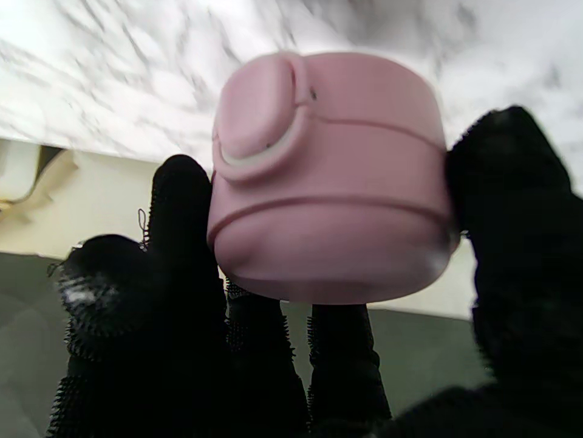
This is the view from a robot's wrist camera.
- Determine whether the spot at pixel (x=108, y=135) is positioned at a distance of less than 210mm from the camera.
A) No
B) Yes
- A
- What distance is there between the spot at pixel (x=49, y=288) and the spot at pixel (x=577, y=88)?
A) 543mm
B) 1000mm
- A
- Of the spot at pixel (x=184, y=101) and the spot at pixel (x=49, y=288), which sits deeper in the scene?
A) the spot at pixel (x=184, y=101)
B) the spot at pixel (x=49, y=288)
- B
